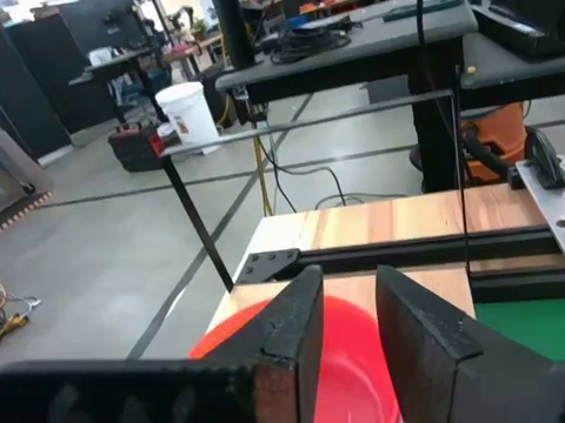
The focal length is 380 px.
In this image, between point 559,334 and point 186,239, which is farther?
point 186,239

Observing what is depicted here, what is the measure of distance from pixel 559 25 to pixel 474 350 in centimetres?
31.9

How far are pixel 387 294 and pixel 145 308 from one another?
205.5cm

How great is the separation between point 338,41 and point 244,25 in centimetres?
19.0

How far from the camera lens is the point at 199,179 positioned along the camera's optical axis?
3.210m

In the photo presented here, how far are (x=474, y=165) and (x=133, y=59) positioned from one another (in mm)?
3460

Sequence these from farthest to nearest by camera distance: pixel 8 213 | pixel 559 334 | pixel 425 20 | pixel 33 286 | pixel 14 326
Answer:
pixel 8 213, pixel 33 286, pixel 14 326, pixel 425 20, pixel 559 334

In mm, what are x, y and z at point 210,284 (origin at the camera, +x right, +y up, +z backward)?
(-360, -371, -1954)

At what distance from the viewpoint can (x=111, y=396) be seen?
0.123 ft

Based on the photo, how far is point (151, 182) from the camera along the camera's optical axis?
3449 millimetres

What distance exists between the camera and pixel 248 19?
79.1 centimetres

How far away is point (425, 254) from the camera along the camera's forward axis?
349 mm

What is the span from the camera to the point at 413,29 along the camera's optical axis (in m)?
0.606

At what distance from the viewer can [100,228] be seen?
2965 millimetres

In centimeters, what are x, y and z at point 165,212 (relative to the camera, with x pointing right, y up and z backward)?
(-84.8, -0.5, -286.3)

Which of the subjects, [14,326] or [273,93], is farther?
[14,326]

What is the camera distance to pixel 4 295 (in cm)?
248.1
